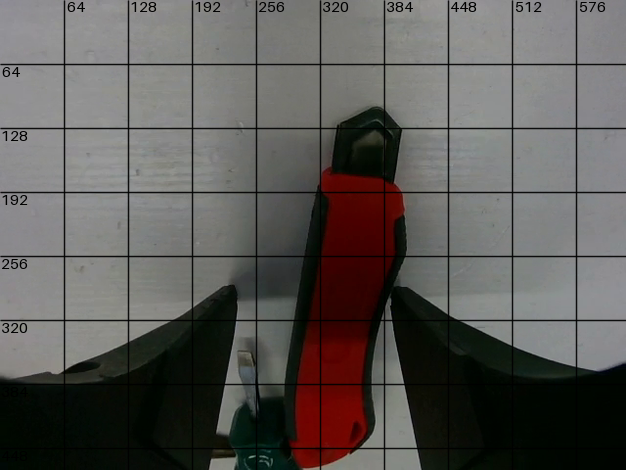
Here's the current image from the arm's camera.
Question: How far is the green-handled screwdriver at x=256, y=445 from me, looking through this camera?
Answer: 16.4 centimeters

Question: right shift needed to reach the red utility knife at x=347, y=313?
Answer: Yes

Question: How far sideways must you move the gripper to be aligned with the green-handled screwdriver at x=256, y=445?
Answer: Left: 2.5 centimeters

